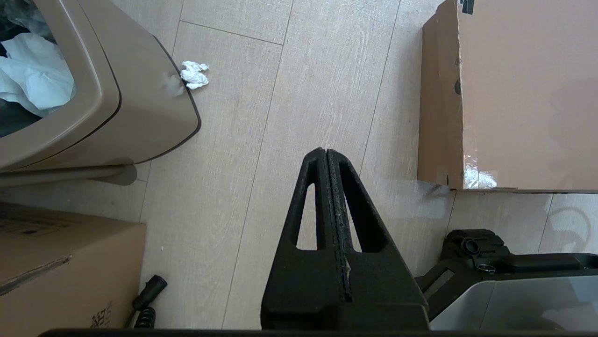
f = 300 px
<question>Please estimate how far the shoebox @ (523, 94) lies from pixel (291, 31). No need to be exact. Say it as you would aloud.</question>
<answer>Four hundred fifty-two millimetres</answer>
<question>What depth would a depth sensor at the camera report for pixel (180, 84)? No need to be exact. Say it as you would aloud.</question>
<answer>Six hundred eleven millimetres</answer>
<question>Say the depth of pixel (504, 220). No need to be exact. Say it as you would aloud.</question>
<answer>Six hundred sixty-seven millimetres</answer>
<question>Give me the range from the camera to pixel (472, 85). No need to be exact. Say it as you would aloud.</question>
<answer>Four hundred eighty-eight millimetres</answer>
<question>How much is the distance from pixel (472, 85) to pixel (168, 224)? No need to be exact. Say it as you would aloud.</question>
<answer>Six hundred fifty-three millimetres</answer>
